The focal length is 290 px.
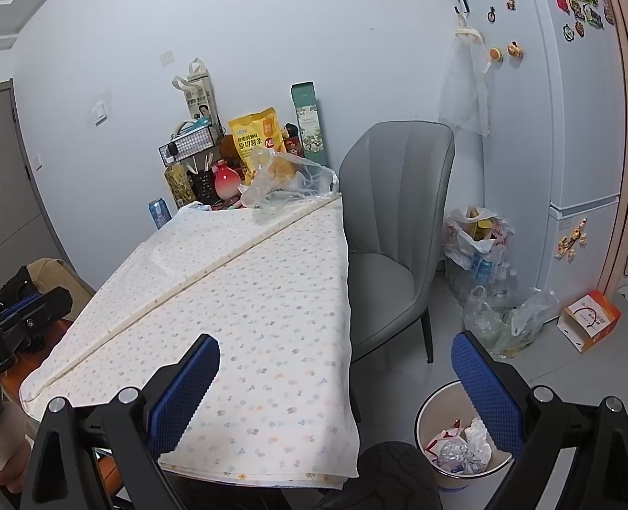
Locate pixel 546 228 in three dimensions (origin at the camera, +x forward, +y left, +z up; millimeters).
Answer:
(817, -837, 94)

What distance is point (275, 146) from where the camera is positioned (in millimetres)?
992

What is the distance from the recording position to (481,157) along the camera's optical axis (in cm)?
117.1

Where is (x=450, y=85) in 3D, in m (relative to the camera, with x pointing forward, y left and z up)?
(1.004, -0.570, 0.726)

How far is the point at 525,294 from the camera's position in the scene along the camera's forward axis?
98.4 centimetres

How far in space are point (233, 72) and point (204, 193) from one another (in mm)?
537

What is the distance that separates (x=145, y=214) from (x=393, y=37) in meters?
1.473

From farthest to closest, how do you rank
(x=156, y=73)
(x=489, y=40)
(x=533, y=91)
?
(x=156, y=73)
(x=489, y=40)
(x=533, y=91)

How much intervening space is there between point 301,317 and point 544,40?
3.320 feet

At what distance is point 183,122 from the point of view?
1.085 meters

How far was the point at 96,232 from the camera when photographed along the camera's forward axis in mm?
1446

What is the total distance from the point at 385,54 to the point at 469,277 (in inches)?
40.12

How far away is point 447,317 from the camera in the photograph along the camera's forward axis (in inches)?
49.20

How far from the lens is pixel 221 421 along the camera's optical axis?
0.958 ft

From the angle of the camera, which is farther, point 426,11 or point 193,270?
point 426,11

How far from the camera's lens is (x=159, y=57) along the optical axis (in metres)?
0.986

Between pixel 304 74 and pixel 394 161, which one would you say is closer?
pixel 394 161

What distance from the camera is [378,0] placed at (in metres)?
0.857

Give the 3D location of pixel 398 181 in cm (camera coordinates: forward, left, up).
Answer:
(89.8, -26.9, 23.6)

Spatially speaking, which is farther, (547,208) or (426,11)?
(426,11)

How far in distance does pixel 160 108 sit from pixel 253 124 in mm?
575

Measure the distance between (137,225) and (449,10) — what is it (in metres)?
1.884

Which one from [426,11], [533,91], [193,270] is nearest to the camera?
[193,270]
